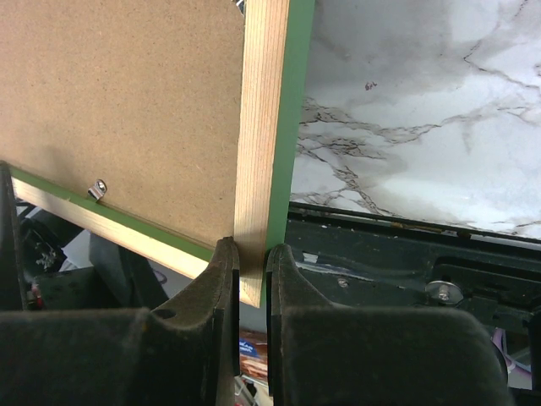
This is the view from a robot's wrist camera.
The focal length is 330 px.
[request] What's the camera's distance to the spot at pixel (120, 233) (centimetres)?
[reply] Approximately 17.7 cm.
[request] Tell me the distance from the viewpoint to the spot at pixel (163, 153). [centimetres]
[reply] Around 15.5 cm.
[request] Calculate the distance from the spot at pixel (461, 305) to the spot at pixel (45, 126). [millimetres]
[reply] Looks like 342 mm.
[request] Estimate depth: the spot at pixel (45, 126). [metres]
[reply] The spot at pixel (45, 126) sits about 0.197 m away.
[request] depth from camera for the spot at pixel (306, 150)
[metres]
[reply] 0.254 m from the camera.
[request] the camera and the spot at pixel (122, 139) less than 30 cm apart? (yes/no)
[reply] Yes.
